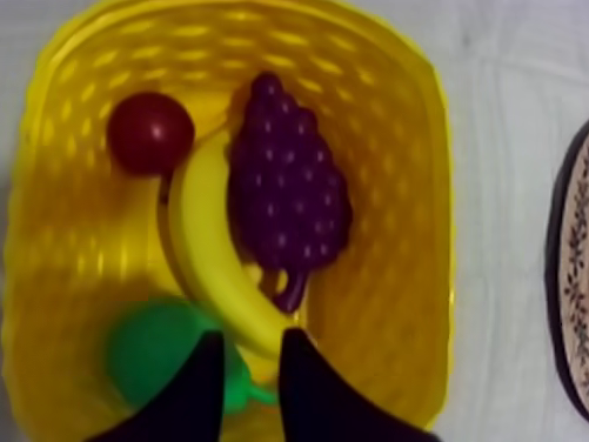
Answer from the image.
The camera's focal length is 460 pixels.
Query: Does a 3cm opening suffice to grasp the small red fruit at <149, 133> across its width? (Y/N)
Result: N.
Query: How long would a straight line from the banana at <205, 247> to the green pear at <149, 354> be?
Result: 7cm.
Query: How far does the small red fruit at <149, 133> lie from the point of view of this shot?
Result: 25cm.
